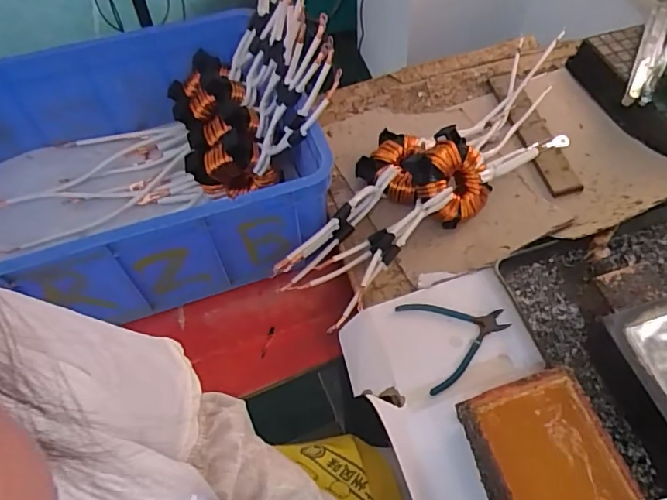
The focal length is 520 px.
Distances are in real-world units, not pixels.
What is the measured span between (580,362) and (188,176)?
67.4 cm

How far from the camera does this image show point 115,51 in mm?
937

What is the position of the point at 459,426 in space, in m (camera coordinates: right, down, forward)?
(0.152, 0.213, 0.617)

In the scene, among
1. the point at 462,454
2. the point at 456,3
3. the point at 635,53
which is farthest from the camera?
the point at 456,3

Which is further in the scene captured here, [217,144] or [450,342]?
[217,144]

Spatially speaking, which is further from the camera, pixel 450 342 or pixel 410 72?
pixel 410 72

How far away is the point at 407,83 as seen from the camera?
0.987 meters

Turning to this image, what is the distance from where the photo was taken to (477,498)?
1.883 ft

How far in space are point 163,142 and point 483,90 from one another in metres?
0.608

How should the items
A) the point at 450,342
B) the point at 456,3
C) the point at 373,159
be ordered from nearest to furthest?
the point at 450,342
the point at 373,159
the point at 456,3

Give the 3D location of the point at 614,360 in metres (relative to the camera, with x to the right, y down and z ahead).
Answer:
(0.354, 0.139, 0.632)

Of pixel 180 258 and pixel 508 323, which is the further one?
pixel 180 258

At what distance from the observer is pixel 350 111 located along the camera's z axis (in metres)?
0.963

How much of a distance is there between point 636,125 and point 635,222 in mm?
223

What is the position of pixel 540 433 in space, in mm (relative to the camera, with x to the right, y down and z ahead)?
(225, 200, 551)

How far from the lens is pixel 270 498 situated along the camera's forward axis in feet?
1.376

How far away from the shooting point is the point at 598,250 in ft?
2.296

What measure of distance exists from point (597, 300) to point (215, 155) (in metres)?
0.593

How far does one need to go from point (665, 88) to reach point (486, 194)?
0.396 metres

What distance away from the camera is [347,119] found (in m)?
0.947

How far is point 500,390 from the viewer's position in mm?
569

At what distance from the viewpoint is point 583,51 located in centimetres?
97.4

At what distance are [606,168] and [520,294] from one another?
32.3 cm
